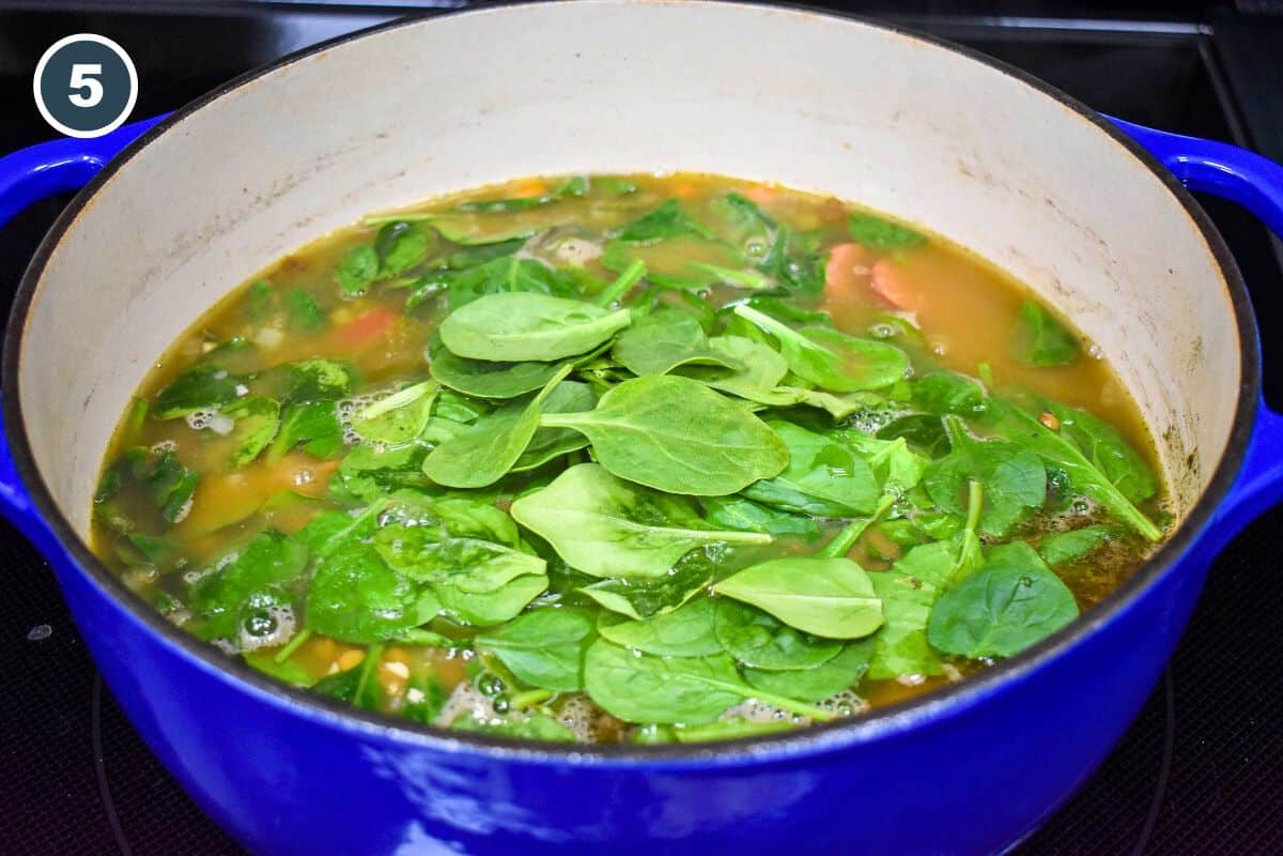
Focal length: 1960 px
How wide do my fingers need to spread to hold the spinach stem at [969, 529], in inches?
=> roughly 0.1 in
how far is the wilted spinach leaf at [1002, 606] from the fresh spinach leaf at [617, 525] in real life
Measure in inches.
=> roughly 3.6 in
